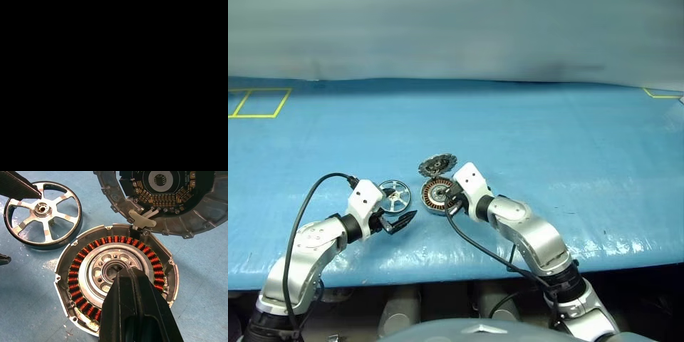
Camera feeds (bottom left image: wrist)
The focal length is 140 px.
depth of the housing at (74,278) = 117 millimetres
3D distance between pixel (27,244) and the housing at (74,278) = 77 millimetres
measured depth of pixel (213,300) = 130 millimetres
